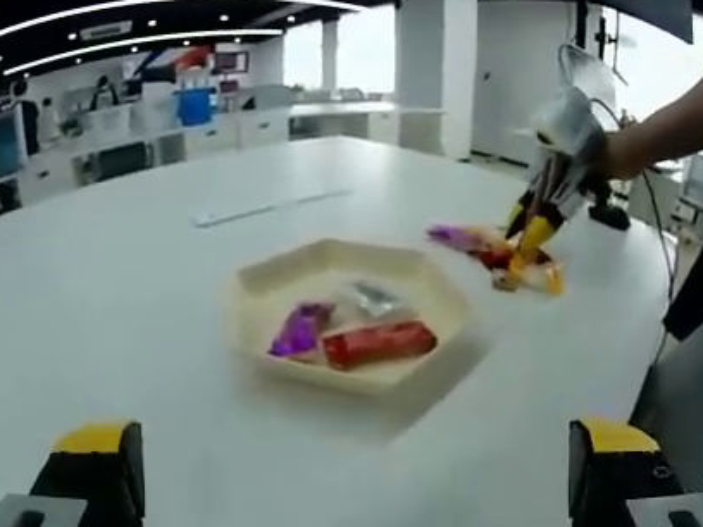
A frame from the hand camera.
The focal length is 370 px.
Prompt: Give me the range from the camera to the spot at pixel [660, 190]. In inches, please. A rough figure will do. Return JSON.
Response: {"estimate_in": 79}

Prompt: Tell me how far into the scene the spot at pixel [514, 458] sits, measured from the camera. In inches, please. A rough figure will do. Return JSON.
Response: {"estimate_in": 8}

Prompt: How much distance separates the camera from the spot at pixel [300, 450] in inches? A rough figure will do. Return JSON.
Response: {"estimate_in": 8}

Prompt: The spot at pixel [421, 85] or the spot at pixel [186, 276], which one's closer? Return JSON.
Response: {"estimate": "spot at pixel [186, 276]"}

